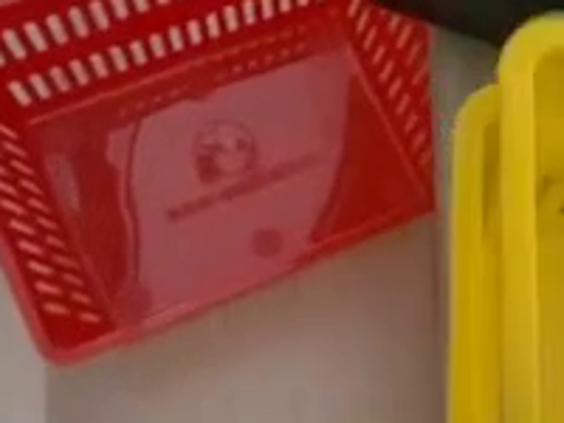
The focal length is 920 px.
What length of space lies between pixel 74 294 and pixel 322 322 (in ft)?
0.275

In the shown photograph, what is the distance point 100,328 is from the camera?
1.051 ft

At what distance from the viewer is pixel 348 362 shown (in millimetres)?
332

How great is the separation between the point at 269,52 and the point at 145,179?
67 mm

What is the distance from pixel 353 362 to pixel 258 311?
0.039m

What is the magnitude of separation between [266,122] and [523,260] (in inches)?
10.06

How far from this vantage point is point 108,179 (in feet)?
1.160

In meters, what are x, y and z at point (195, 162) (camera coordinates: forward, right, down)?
(0.355, -0.029, -0.017)

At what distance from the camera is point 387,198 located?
1.137 feet

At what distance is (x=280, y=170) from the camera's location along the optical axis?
35.3 centimetres

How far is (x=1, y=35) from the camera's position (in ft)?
1.057

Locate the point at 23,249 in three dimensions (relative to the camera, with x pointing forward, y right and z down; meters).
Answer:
(0.299, -0.075, 0.013)

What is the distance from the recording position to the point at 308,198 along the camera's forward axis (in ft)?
1.146

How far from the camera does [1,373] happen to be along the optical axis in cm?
33.5

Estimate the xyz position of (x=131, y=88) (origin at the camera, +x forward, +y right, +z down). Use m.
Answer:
(0.362, -0.052, -0.044)

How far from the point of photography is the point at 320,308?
33.9cm
